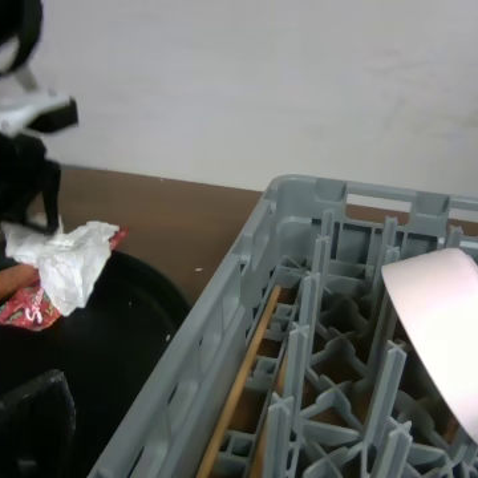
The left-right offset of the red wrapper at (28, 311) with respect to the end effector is 20.9 centimeters to the left.
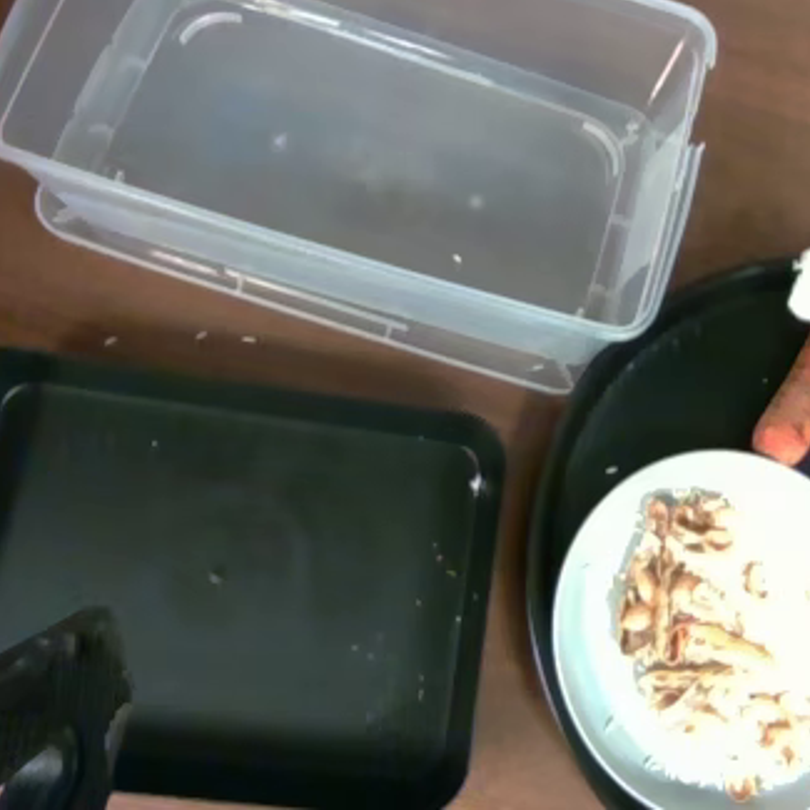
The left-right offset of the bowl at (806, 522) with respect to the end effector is 15.5 centimeters to the right.
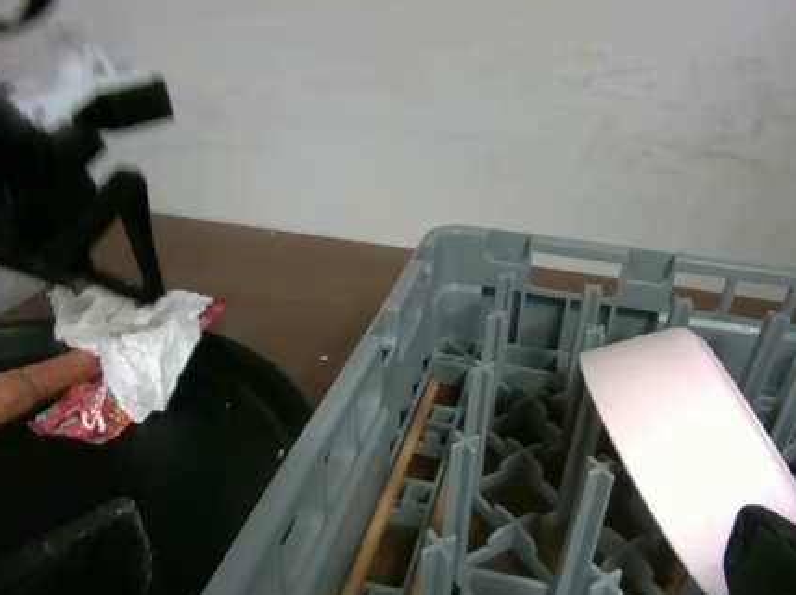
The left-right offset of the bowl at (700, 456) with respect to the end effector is 10.1 centimeters to the right.
